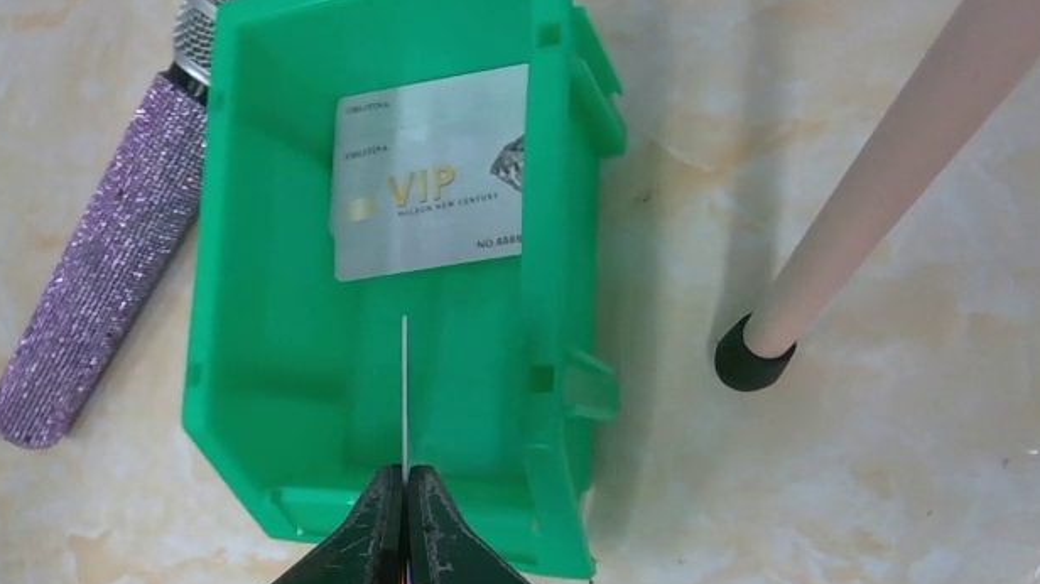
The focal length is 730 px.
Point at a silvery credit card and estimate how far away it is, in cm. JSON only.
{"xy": [429, 147], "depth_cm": 26.1}
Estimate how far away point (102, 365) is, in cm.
34.3
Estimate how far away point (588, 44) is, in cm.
19.7
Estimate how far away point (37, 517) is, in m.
0.369
